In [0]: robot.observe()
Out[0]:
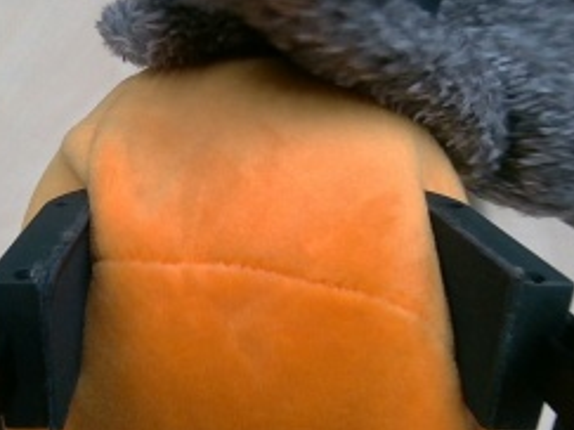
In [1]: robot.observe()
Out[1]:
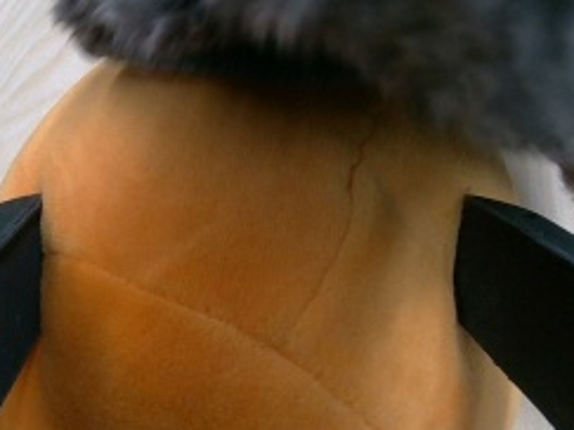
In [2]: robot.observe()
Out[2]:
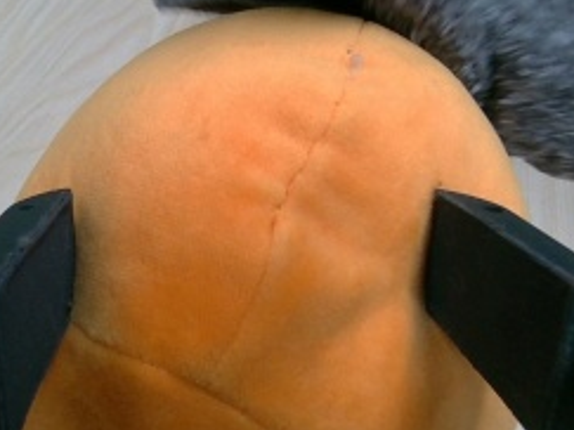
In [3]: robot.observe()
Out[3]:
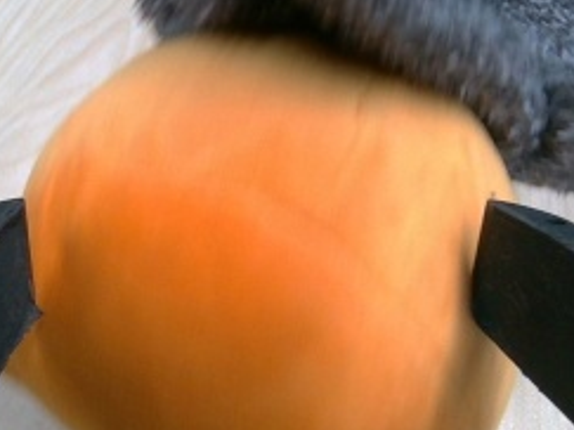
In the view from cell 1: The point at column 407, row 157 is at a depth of nine centimetres.
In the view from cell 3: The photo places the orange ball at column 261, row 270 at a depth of nine centimetres.
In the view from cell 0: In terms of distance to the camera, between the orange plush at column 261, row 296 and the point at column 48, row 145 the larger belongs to the point at column 48, row 145.
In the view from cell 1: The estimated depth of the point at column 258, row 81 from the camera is nine centimetres.
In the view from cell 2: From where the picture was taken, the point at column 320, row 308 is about nine centimetres away.
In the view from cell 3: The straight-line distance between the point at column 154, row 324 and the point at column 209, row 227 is two centimetres.
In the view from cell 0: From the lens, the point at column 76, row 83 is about twenty-eight centimetres away.
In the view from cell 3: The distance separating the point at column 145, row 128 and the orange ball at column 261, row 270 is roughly four centimetres.
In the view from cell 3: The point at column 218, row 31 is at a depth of eleven centimetres.
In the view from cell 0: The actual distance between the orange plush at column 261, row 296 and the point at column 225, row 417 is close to two centimetres.
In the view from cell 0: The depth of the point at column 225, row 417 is seven centimetres.
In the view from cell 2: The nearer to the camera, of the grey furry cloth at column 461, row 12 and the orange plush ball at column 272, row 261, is the orange plush ball.
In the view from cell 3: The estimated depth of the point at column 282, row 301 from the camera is nine centimetres.
